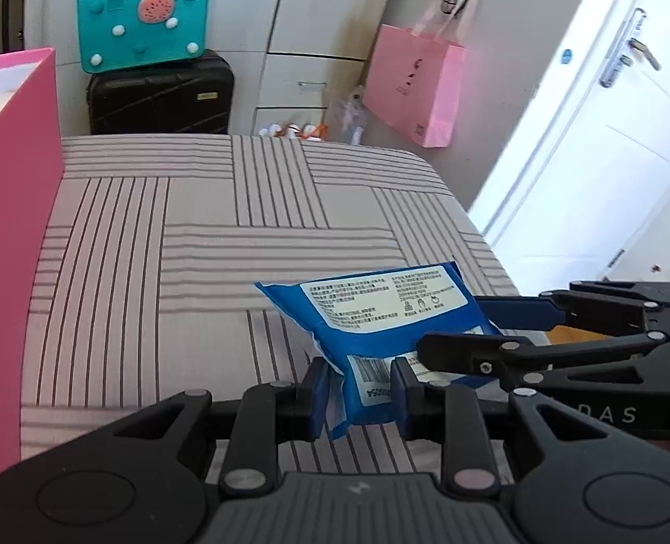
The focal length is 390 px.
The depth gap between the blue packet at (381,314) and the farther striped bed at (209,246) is 7.6 cm.
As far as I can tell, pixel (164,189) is 28.7 cm from the camera.
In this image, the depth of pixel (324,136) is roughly 126.0 cm.
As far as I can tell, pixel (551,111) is 68.3 cm from the camera.
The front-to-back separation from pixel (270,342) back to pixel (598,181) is 67.6 cm.
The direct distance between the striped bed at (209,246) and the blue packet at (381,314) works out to 13.8 cm.
